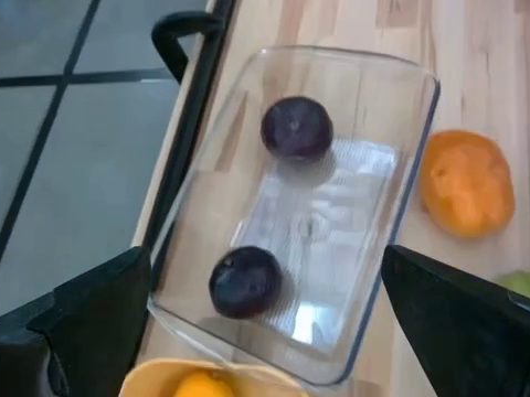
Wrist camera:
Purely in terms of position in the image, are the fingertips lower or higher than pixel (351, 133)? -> lower
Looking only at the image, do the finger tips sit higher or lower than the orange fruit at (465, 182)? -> lower
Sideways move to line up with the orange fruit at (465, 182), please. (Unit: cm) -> 16.1 cm to the right
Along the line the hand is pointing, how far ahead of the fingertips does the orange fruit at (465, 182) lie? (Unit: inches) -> 6.2 in
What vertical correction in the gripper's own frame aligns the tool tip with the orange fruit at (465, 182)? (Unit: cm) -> 2.1 cm down
